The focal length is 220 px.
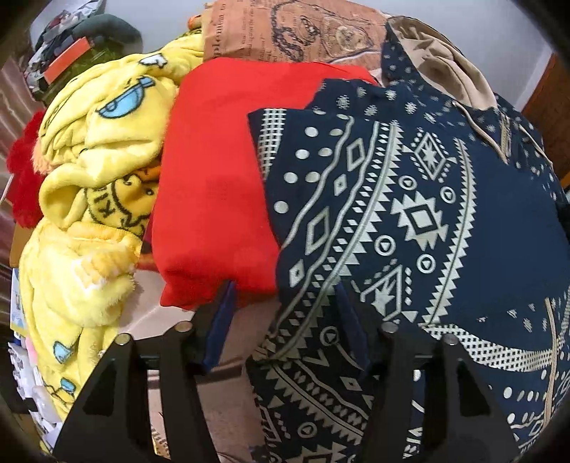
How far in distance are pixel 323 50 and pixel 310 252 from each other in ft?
1.228

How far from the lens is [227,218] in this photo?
0.401 feet

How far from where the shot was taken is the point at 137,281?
145 millimetres

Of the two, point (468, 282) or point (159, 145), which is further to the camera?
point (159, 145)

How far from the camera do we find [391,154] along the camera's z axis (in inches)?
5.17

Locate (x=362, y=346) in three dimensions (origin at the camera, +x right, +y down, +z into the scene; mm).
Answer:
(28, 43, 69)

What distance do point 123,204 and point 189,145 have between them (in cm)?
7.3

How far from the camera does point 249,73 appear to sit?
17.9cm

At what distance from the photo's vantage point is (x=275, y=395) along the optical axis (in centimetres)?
9.4

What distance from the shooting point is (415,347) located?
6.2 cm

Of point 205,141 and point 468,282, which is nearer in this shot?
point 468,282

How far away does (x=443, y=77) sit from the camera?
0.613ft

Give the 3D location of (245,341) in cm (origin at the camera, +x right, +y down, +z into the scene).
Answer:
(-2.4, 6.7, 11.8)

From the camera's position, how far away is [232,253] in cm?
11.7

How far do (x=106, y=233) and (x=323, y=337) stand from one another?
0.571ft

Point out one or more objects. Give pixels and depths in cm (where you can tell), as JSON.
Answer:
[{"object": "navy hoodie", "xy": [409, 213], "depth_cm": 11.4}, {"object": "red garment", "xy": [221, 177], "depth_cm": 13.0}, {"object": "crumpled yellow fleece", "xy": [89, 213]}]

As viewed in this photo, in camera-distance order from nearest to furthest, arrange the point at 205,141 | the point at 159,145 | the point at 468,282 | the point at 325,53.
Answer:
the point at 468,282
the point at 205,141
the point at 159,145
the point at 325,53

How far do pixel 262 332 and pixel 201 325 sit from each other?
0.053m
